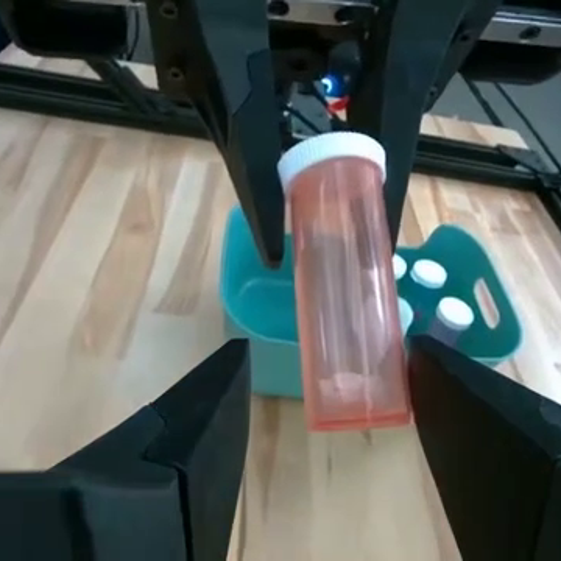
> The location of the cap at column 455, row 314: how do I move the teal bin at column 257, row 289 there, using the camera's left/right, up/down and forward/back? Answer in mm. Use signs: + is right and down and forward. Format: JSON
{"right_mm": 145, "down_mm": 16, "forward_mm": -67}
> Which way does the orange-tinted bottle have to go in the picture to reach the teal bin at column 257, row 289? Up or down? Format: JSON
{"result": "down"}
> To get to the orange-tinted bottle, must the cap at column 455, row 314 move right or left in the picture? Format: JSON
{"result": "left"}
